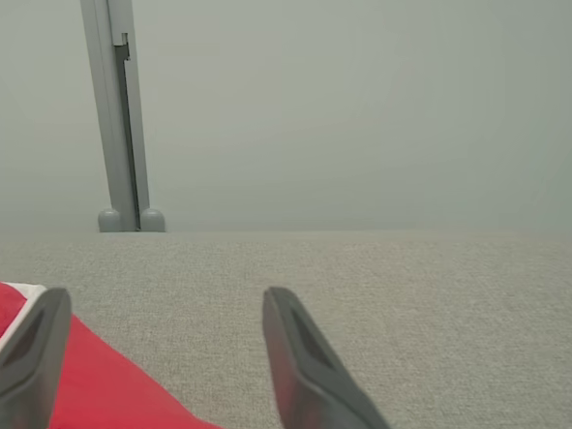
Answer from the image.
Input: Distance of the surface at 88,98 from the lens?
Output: 26.2 inches
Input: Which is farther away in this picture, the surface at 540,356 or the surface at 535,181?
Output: the surface at 535,181
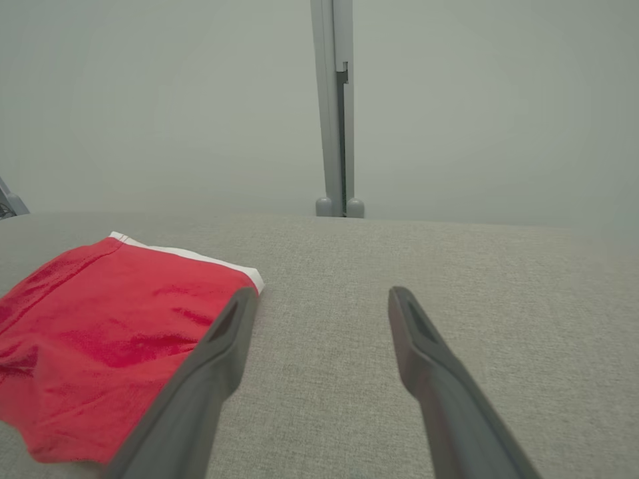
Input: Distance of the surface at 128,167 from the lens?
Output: 32.7 inches
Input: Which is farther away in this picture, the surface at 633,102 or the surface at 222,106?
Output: the surface at 222,106
